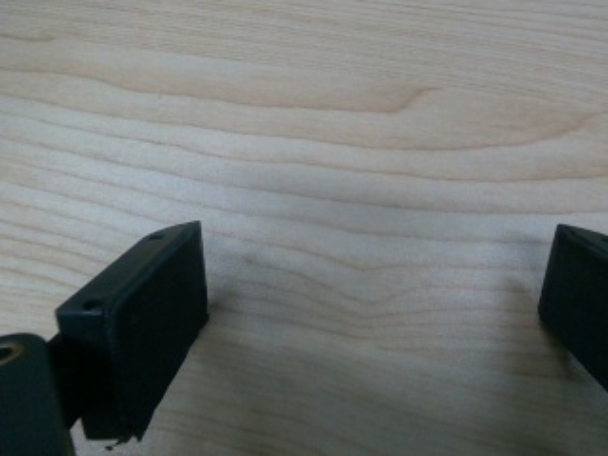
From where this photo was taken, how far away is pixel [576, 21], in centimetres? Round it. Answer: 14 centimetres
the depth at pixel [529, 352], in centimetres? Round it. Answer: 9 centimetres
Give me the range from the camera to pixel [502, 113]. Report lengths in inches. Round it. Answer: 5 inches
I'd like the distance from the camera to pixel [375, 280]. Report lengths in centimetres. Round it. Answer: 10 centimetres
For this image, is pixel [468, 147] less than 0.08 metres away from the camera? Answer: no
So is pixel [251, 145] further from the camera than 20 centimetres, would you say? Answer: no
